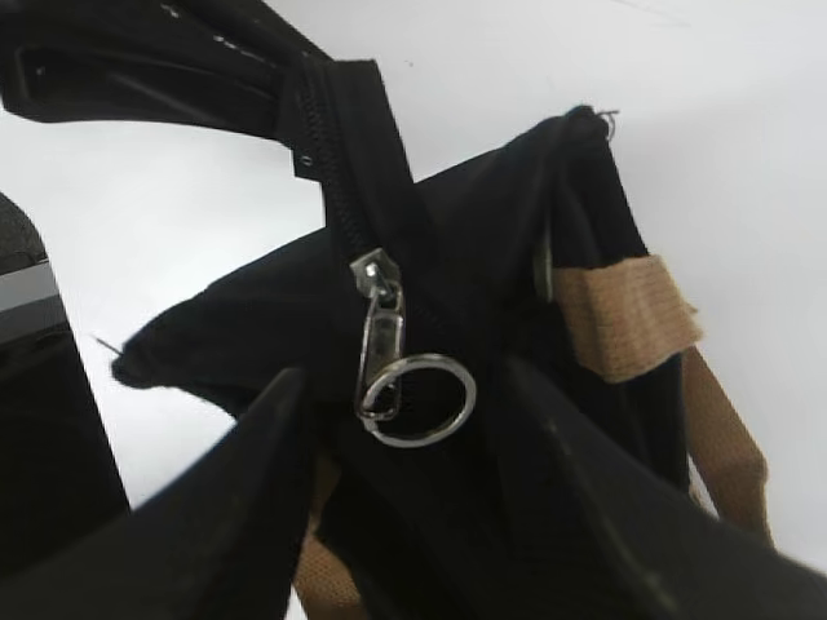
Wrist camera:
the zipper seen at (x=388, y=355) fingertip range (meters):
0.019
